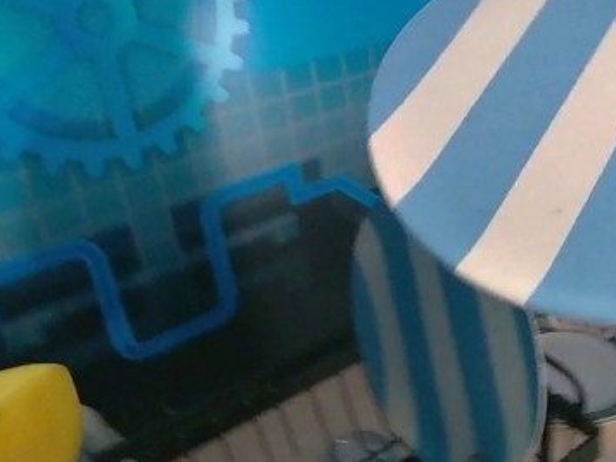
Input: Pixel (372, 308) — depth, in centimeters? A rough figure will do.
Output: 52 cm
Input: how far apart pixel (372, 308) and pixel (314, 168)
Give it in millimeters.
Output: 284 mm
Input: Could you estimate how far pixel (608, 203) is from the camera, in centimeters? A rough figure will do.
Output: 25 cm
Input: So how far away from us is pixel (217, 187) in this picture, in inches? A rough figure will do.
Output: 28 in
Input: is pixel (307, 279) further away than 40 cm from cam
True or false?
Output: true
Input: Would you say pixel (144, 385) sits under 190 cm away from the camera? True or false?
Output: true
